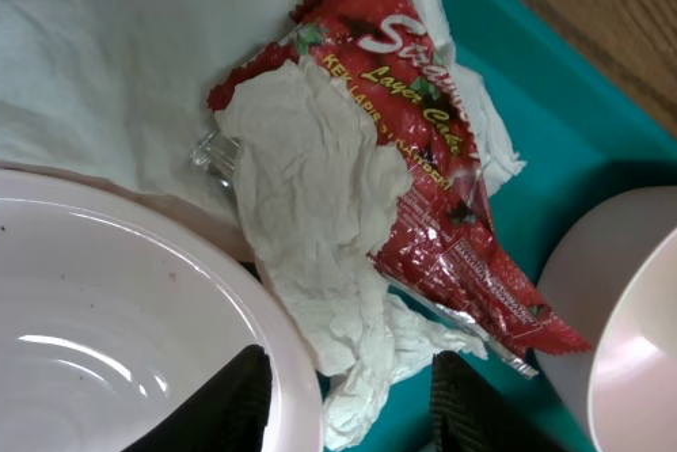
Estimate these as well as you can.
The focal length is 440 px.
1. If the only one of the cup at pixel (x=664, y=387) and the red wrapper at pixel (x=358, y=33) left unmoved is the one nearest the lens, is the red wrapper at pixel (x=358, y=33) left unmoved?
Yes
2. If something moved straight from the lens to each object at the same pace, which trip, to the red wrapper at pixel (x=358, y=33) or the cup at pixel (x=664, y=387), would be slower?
The cup
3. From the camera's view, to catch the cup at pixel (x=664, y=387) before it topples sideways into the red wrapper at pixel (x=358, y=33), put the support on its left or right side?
Left
